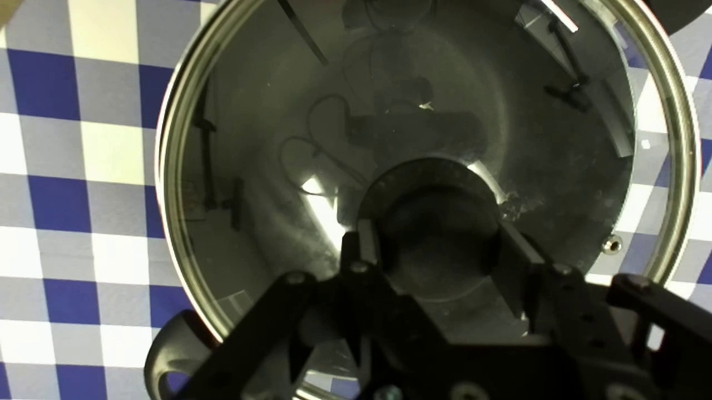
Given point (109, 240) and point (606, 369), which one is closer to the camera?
point (606, 369)

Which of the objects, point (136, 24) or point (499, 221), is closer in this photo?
point (499, 221)

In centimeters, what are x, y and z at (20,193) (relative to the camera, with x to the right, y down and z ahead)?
(-24.5, -0.6, 29.8)

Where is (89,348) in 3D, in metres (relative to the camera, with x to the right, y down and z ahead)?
(-0.230, 0.127, 0.352)

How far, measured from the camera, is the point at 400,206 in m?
0.154

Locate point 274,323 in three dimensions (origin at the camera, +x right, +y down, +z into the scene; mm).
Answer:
(-20, 30, 100)

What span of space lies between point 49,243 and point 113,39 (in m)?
0.165

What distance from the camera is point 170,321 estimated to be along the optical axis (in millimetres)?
243

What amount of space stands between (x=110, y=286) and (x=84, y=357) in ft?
0.260

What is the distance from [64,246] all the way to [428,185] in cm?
30.2

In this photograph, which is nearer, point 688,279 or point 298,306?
point 298,306

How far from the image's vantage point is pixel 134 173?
29.9 centimetres

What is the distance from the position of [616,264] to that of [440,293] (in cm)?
29.0

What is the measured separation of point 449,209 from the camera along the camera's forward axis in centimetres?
15.3

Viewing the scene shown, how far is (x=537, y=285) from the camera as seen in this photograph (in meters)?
0.127

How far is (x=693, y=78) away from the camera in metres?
0.312

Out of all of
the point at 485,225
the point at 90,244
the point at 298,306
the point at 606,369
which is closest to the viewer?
the point at 606,369

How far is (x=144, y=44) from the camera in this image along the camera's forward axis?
0.268 meters

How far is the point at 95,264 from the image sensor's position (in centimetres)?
32.4

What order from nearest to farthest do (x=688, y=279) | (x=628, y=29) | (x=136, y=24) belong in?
(x=628, y=29)
(x=136, y=24)
(x=688, y=279)

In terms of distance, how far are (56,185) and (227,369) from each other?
0.290 metres

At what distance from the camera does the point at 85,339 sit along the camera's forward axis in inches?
13.72
